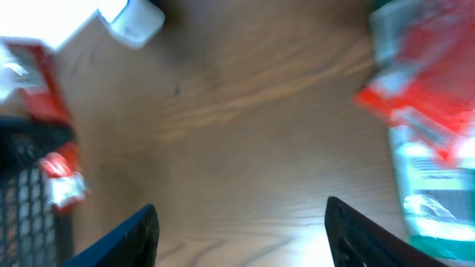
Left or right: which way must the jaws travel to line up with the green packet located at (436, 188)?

Right.

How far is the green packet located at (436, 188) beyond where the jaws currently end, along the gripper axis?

5 in.

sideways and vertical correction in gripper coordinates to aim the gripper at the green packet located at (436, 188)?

8 in to the right, then 3 in down.

